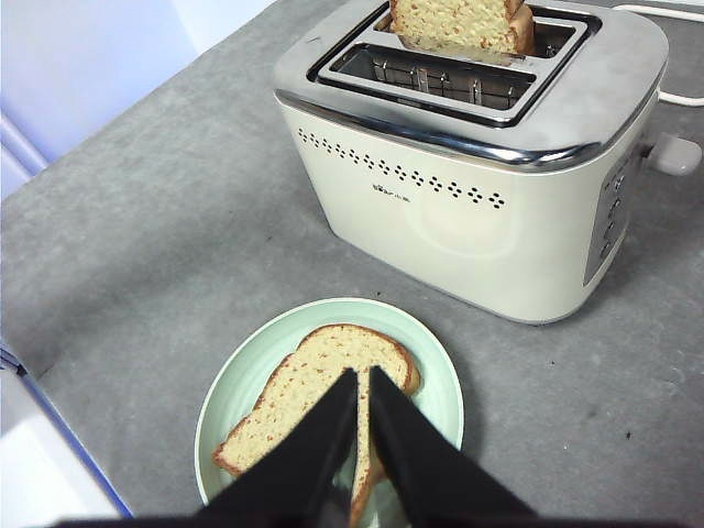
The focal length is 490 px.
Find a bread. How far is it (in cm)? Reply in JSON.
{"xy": [490, 24], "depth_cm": 32.1}
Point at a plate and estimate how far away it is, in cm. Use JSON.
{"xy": [240, 380], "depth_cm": 40.7}
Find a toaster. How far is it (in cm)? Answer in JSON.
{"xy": [477, 169], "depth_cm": 27.6}
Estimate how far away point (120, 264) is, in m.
0.555
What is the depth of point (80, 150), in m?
0.734
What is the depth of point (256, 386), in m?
0.405
